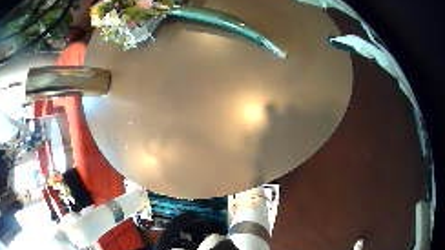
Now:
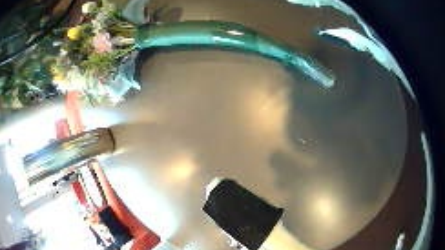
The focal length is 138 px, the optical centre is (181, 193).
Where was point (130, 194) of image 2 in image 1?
[108, 135]
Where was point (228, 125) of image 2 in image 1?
[213, 70]
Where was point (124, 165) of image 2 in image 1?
[112, 104]
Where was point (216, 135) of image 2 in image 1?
[202, 76]
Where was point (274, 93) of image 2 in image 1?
[246, 56]
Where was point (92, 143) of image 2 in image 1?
[90, 77]
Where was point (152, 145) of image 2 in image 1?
[148, 83]
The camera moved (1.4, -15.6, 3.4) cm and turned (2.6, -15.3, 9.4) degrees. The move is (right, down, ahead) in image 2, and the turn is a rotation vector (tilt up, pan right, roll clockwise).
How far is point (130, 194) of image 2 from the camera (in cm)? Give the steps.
Match in image 1: (108, 135)
Lens distortion: too large to triangulate
Estimated depth ≈ 47.7 cm
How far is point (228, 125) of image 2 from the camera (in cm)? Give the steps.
Match in image 1: (213, 70)
Lens distortion: too large to triangulate
Estimated depth ≈ 17.2 cm
